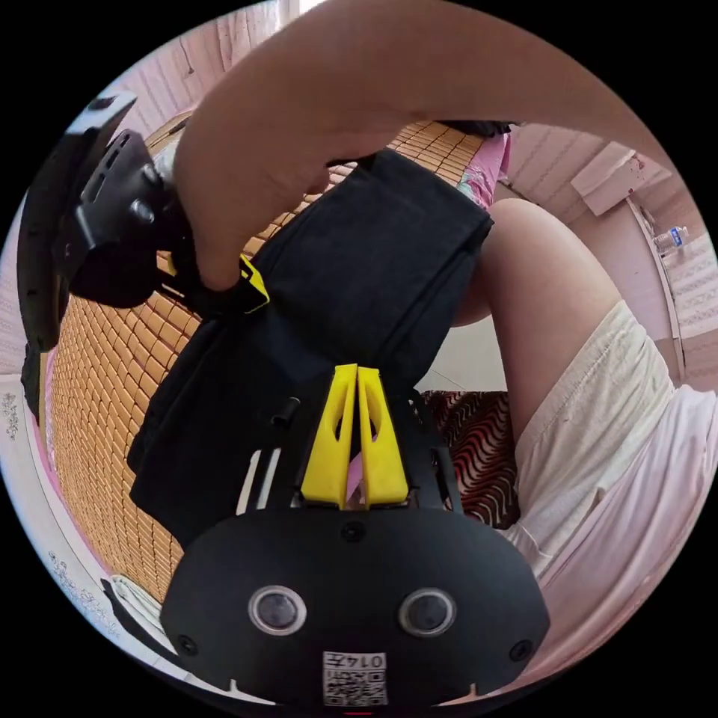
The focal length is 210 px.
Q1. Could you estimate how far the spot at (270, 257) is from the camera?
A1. 18.4 cm.

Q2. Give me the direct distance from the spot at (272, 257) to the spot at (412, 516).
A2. 22.7 cm.

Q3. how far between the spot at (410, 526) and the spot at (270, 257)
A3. 23.1 cm.

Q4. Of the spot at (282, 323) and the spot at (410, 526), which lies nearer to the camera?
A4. The spot at (410, 526).

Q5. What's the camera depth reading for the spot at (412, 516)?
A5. 4.9 cm.

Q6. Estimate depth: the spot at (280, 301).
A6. 17.8 cm.

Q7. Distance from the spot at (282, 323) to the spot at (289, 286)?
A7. 3.5 cm.

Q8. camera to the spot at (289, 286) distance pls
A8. 17.9 cm.

